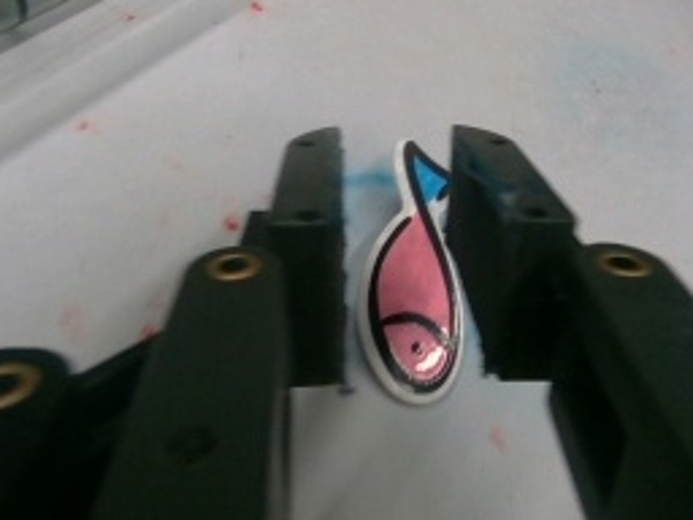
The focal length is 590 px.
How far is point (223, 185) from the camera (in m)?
0.134
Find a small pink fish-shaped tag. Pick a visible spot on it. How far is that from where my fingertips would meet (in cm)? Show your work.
Where the fingertips would meet: pixel (391, 191), depth ≈ 10.8 cm
Small pink fish-shaped tag: pixel (410, 304), depth ≈ 11.7 cm
Forward = object depth − fingertip depth = 11.7 − 10.8 = 0.9 cm
Right of the fingertips ≈ 0.4 cm
Down from the fingertips ≈ 2.2 cm
Distance = √(forward² + right² + down²) = √(0.9² + 0.4² + 2.2²) = 2.4 cm
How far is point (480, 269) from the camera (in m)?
0.094
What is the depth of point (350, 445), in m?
0.111
